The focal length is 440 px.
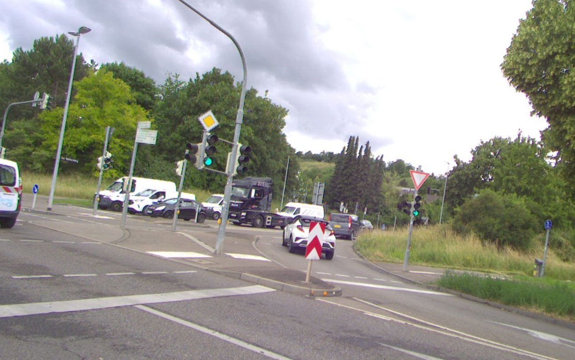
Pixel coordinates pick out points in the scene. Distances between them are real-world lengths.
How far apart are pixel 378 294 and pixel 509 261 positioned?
15672mm

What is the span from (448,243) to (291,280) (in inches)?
680

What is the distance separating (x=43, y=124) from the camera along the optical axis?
5259 cm

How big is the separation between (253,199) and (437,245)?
48.5 ft

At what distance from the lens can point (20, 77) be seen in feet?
169

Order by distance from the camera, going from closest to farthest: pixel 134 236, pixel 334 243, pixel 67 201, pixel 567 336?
pixel 567 336 → pixel 134 236 → pixel 334 243 → pixel 67 201

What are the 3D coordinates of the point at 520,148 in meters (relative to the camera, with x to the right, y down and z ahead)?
(18.65, -2.49, 33.69)

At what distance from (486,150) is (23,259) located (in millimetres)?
43103

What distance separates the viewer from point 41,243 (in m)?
11.0

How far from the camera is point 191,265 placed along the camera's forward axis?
10.2m

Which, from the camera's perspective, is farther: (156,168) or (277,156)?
(277,156)

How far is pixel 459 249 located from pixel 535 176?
14351 mm

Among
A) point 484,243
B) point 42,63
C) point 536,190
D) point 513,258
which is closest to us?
point 513,258

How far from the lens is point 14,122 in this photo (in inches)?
1859

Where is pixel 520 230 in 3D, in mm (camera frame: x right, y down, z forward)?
(13618, 2796, 24233)

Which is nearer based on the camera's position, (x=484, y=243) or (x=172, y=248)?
(x=172, y=248)

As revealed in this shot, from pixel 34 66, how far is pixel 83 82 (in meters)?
5.23

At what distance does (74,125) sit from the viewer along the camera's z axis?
51607mm

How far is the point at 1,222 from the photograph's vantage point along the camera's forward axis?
12.7m

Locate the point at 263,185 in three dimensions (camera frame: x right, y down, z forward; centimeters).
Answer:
(-176, 42, 3417)

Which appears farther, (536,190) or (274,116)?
(274,116)

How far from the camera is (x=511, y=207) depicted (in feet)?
82.8

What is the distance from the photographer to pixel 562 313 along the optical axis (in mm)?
9877
